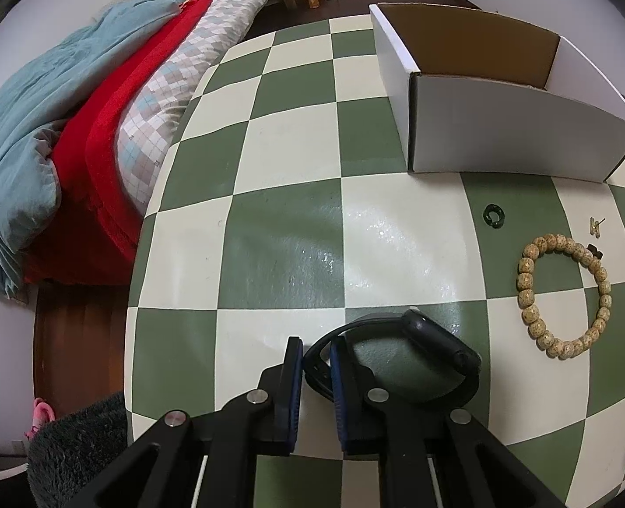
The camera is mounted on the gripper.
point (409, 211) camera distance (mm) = 140
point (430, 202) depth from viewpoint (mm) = 139
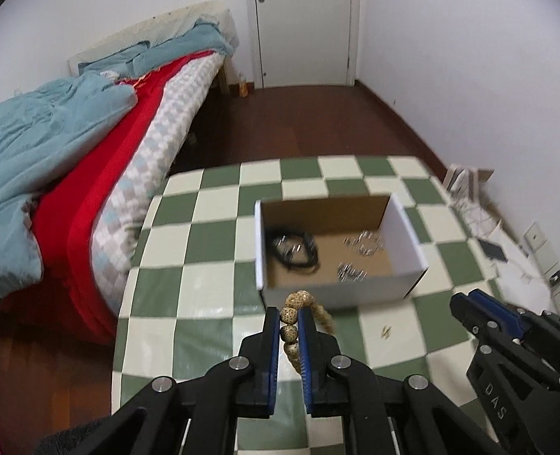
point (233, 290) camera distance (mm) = 301
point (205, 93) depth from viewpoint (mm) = 991
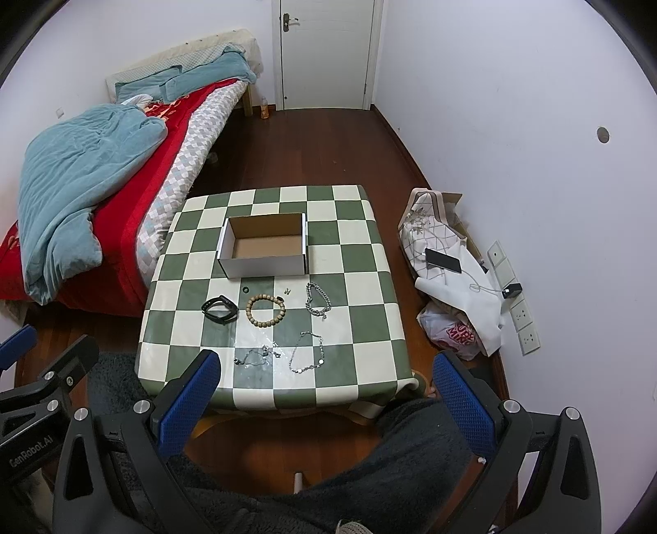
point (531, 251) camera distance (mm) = 630
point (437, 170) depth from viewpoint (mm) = 1202
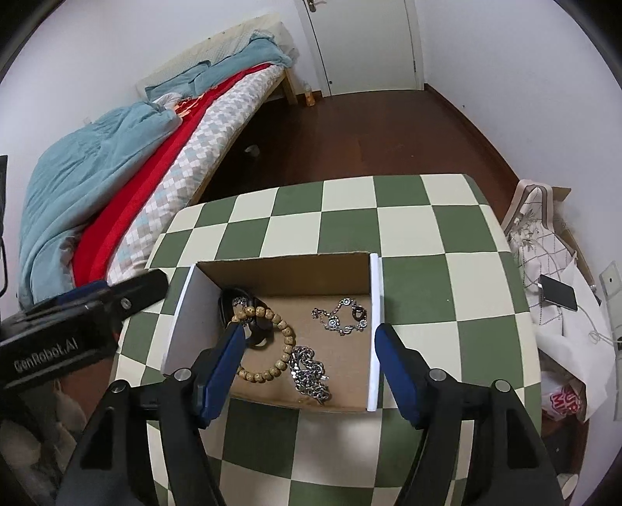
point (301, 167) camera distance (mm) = 1149
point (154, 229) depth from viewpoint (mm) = 432
